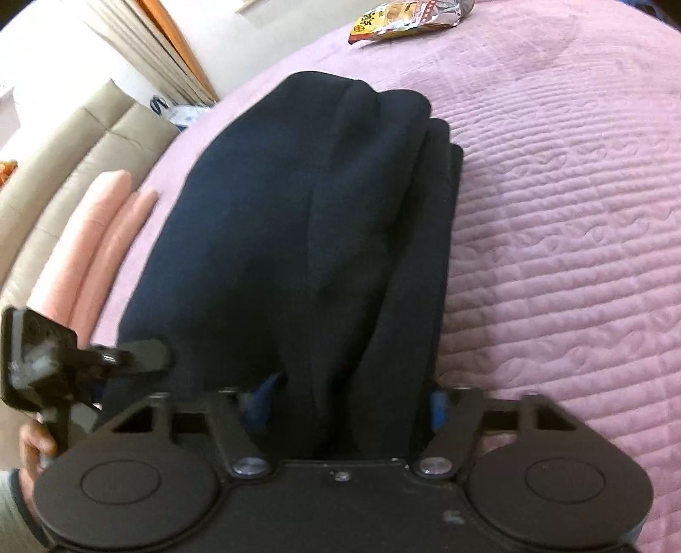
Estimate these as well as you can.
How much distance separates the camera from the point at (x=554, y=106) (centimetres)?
19.2 cm.

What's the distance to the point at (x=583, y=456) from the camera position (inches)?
It's 1.9 in away.

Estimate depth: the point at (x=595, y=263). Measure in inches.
Estimated at 5.1 in.

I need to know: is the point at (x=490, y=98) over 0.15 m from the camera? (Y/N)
Y

